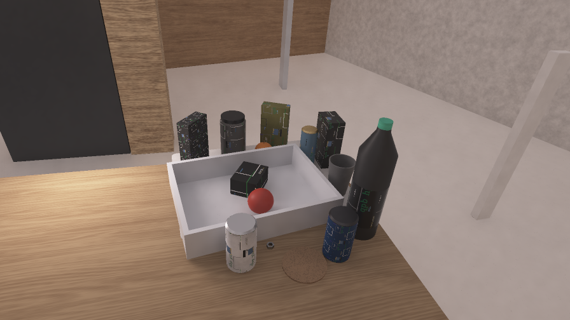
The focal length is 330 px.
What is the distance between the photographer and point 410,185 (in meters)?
2.333

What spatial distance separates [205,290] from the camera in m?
0.680

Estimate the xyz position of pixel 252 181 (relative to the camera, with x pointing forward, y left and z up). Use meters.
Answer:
(0.914, 0.090, -0.060)

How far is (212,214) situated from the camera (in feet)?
2.851

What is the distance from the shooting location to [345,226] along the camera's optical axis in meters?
0.701

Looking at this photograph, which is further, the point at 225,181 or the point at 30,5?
the point at 30,5

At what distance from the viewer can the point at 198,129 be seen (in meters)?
0.980

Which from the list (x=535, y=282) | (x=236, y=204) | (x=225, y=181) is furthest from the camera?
(x=535, y=282)

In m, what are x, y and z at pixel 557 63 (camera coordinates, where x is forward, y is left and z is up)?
(1.542, -1.269, 0.452)

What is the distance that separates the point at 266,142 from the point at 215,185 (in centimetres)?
23.9

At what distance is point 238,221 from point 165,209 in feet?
0.967

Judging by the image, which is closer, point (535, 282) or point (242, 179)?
point (242, 179)

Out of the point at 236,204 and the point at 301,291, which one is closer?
the point at 301,291

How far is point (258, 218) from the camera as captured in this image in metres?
0.765

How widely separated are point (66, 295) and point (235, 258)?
13.13 inches

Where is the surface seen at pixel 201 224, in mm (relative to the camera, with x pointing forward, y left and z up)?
(836, 210, -163)

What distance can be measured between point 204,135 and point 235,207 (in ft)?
0.866

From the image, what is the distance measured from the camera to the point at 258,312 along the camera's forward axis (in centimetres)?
64.8

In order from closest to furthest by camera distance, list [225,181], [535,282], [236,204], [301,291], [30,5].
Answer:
1. [301,291]
2. [236,204]
3. [225,181]
4. [535,282]
5. [30,5]

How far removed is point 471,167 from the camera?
8.530ft

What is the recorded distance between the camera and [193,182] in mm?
982

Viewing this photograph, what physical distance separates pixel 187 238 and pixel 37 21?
1902mm

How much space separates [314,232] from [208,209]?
0.943 feet
